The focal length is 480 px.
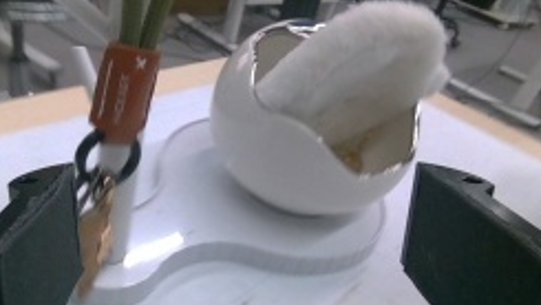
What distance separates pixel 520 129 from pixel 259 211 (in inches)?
100.69

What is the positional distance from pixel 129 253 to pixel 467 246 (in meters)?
0.199

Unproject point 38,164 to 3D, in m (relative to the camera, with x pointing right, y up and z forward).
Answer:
(-0.159, -0.008, 0.311)

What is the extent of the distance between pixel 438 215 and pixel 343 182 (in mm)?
177

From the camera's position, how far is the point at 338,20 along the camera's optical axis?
10.08 inches

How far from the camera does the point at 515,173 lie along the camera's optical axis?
513 millimetres

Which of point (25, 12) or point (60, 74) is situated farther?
point (60, 74)

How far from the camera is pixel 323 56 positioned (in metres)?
0.254

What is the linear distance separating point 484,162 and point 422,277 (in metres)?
0.446

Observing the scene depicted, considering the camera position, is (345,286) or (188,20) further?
(188,20)

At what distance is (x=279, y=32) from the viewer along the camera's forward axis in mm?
306

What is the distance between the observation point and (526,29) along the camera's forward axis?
412.3 centimetres

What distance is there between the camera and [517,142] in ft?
2.042

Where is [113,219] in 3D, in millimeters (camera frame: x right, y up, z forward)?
(-77, -33, 227)

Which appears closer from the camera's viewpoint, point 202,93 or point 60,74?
point 202,93

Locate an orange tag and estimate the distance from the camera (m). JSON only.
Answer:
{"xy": [126, 91], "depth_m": 0.184}

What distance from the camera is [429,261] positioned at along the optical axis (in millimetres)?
102

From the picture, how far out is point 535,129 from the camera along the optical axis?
8.559ft
